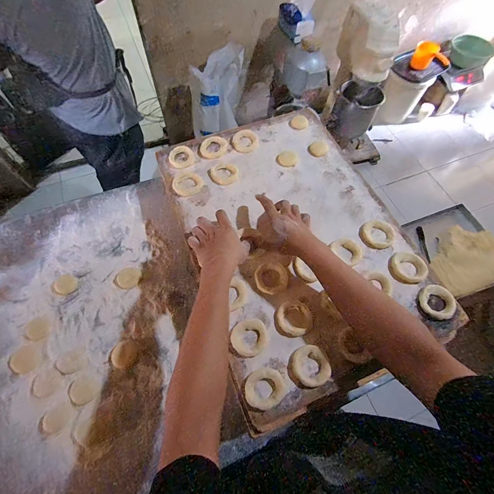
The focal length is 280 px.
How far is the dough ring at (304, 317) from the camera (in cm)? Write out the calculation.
Endpoints: (274, 319), (312, 319)
Physical size: about 6.7 cm
Size in pixels = 312 - 274 = 38 px
Depth = focal length * physical size / size in pixels = 280 * 6.7 / 38 = 49.4 cm
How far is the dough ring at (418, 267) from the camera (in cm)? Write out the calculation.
Endpoints: (388, 268), (428, 268)
Physical size: about 7.7 cm
Size in pixels = 428 - 388 = 40 px
Depth = focal length * physical size / size in pixels = 280 * 7.7 / 40 = 53.9 cm
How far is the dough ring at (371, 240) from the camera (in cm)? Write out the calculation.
Endpoints: (358, 234), (394, 234)
Physical size: about 7.3 cm
Size in pixels = 394 - 358 = 36 px
Depth = focal length * physical size / size in pixels = 280 * 7.3 / 36 = 56.8 cm
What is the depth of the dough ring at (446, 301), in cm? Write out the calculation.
Endpoints: (418, 302), (457, 302)
Physical size: about 7.1 cm
Size in pixels = 457 - 418 = 39 px
Depth = focal length * physical size / size in pixels = 280 * 7.1 / 39 = 51.0 cm
